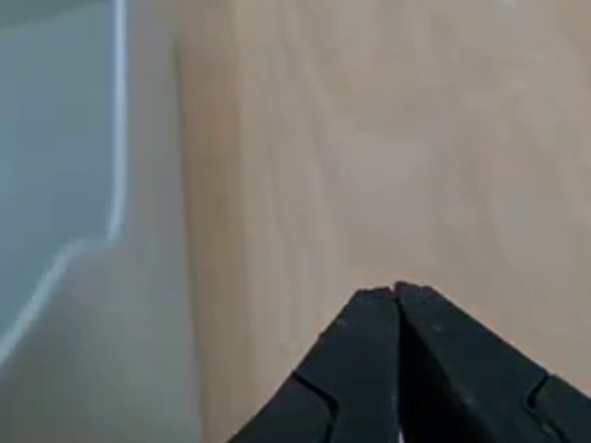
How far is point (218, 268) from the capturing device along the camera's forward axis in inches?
7.10

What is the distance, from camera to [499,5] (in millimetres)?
214

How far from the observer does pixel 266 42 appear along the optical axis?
226 mm

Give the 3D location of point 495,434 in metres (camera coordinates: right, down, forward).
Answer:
(0.017, 0.018, 0.064)

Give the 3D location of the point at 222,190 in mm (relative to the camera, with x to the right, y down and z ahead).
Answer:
(-19, -8, 194)

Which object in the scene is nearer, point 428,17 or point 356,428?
point 356,428

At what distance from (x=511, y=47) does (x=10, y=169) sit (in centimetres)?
14.5

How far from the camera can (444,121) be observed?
0.632 ft

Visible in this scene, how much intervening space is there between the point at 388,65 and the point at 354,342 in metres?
0.14

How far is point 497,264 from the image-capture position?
0.17 metres

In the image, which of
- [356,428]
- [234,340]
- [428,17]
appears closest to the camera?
[356,428]

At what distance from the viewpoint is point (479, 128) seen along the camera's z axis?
189 mm

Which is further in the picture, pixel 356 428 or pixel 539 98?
pixel 539 98

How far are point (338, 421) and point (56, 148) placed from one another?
0.17 meters

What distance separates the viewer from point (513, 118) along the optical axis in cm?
18.8

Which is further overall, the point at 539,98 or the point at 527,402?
the point at 539,98

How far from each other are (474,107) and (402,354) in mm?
119

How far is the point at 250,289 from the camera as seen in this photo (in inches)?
6.89

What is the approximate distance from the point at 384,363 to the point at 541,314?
0.09 metres

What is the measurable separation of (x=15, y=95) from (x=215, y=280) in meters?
0.10

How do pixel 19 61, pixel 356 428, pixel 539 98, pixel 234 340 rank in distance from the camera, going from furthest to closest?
pixel 19 61
pixel 539 98
pixel 234 340
pixel 356 428

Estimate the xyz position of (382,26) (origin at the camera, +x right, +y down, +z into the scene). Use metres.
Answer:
(0.026, -0.058, 0.219)

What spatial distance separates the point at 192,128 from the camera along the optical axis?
8.28 inches
